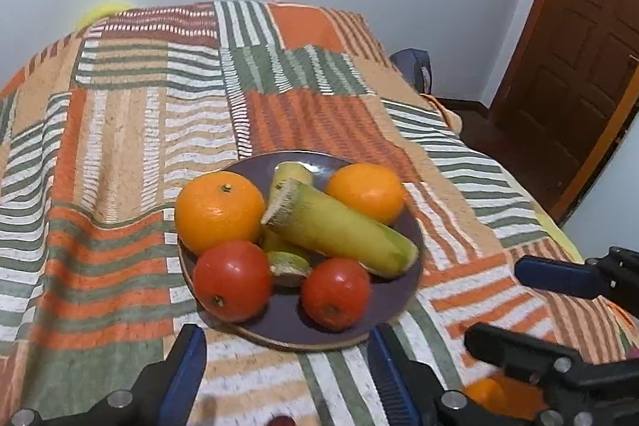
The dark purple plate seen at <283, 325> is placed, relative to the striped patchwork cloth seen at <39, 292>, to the right in this shot.
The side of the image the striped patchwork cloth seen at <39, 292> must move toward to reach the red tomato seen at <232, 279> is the right.
